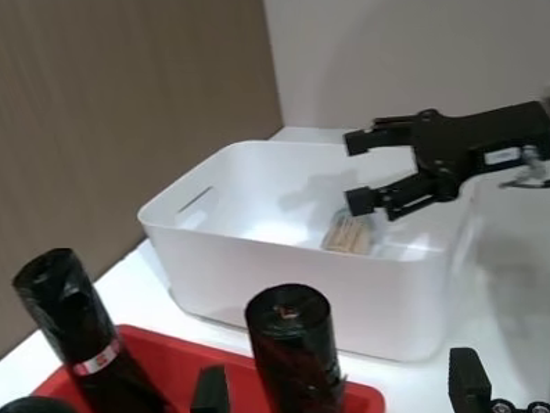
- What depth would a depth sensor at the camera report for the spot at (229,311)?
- 20.7 inches
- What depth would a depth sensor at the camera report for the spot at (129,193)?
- 27.2 inches
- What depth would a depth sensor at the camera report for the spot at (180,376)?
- 17.1 inches
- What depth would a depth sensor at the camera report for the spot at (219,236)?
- 18.4 inches
